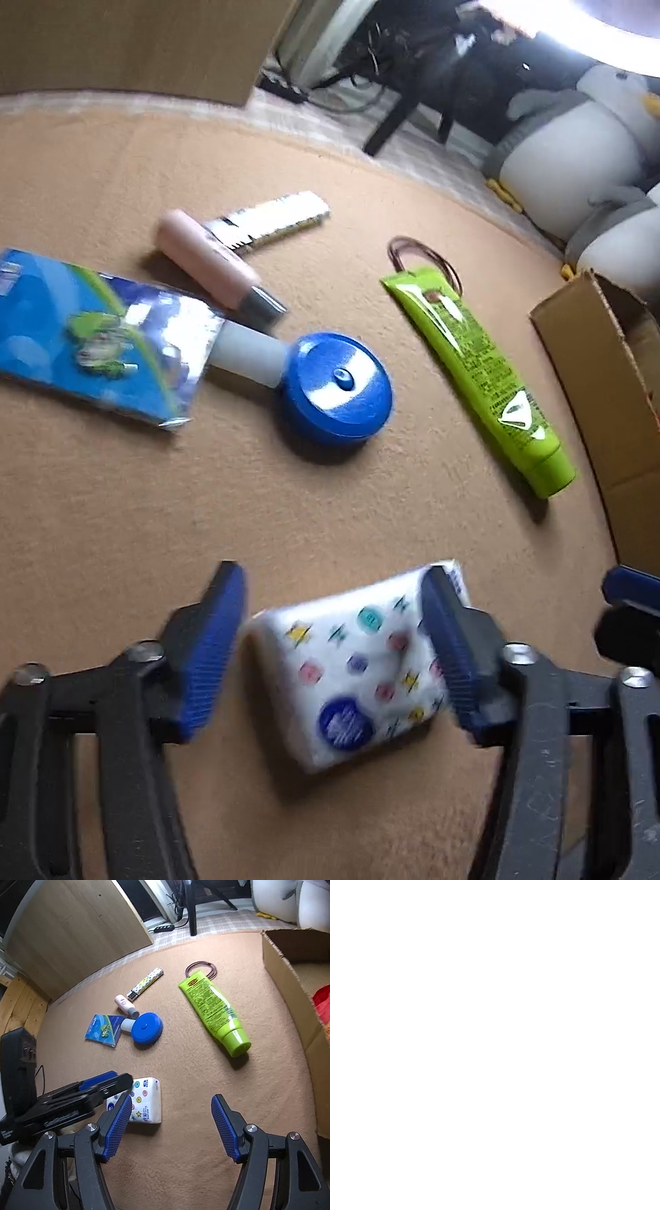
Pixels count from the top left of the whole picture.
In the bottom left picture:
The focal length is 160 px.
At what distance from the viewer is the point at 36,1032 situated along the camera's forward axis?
0.570 meters

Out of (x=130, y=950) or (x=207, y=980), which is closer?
(x=207, y=980)

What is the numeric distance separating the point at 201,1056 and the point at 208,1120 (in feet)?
0.251

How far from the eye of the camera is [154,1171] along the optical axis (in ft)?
0.509

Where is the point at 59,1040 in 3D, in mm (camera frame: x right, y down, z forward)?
(-318, -19, 396)

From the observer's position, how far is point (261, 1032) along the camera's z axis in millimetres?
163

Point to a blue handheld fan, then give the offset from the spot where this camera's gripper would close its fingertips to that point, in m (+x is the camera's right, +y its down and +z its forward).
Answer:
(144, 1029), offset (-0.035, -0.068, 0.100)

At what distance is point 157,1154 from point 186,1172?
0.146 feet

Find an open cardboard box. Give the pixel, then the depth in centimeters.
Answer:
[286,964], 11.0 centimeters

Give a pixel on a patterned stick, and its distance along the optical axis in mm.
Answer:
(145,983), 276 mm

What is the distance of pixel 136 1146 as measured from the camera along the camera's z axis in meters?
0.179

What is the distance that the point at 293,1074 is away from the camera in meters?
0.128

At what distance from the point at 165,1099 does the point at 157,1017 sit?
0.116m

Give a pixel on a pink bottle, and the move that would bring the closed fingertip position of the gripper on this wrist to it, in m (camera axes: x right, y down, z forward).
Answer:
(124, 1003), offset (-0.077, -0.119, 0.139)

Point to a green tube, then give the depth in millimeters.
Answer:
[214,1012], 189 millimeters

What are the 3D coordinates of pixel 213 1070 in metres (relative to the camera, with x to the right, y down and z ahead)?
(0.057, 0.029, 0.175)

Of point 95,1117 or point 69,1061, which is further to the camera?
point 69,1061

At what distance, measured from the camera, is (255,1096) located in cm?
14.2

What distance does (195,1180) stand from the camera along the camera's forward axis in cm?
13.0

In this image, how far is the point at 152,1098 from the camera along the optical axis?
0.170m

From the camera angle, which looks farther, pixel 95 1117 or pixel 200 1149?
pixel 95 1117

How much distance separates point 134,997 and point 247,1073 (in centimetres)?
22.9

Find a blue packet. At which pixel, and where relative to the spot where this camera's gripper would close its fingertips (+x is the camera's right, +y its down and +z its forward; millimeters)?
[104, 1030], offset (-121, -73, 156)
